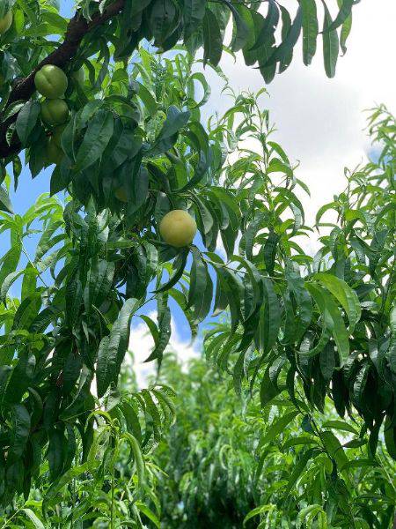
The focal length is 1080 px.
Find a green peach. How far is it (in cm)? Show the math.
Pixel: (178, 228)
Endpoints: (171, 212), (185, 245)
Size in the image = sqrt((185 - 171)^2 + (245 - 212)^2) = 36 px
Real size ≈ 5.8 cm
Distance from the camera = focal length * real size / size in the image = 1080 * 5.8 / 36 = 174.0 cm
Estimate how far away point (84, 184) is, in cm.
169.2
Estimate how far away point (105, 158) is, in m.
1.65
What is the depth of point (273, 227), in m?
2.11
